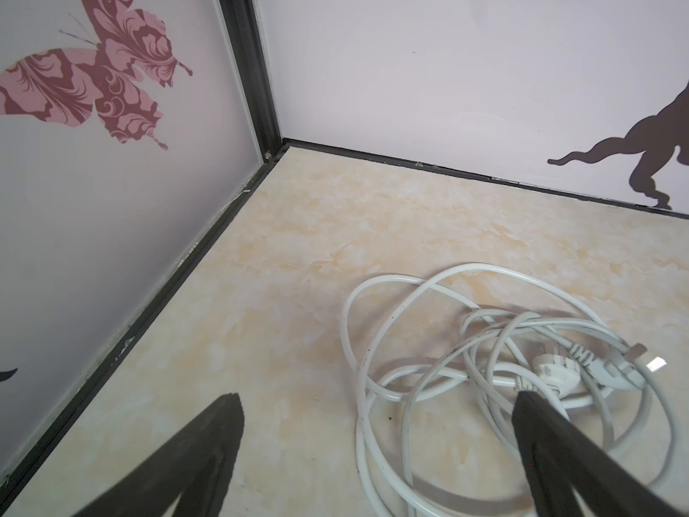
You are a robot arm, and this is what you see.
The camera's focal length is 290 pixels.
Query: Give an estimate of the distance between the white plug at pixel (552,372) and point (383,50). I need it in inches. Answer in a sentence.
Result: The direct distance between the white plug at pixel (552,372) and point (383,50) works out to 15.9 in.
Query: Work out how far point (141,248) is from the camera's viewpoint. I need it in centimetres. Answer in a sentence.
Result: The estimated depth of point (141,248) from the camera is 35.8 cm.
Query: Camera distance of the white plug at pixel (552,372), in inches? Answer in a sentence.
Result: The distance from the camera to the white plug at pixel (552,372) is 8.8 in.
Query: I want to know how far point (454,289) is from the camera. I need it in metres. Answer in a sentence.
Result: The depth of point (454,289) is 0.307 m.
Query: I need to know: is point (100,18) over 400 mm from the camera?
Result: no
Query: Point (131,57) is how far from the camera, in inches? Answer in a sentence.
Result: The distance from the camera to point (131,57) is 11.8 in.
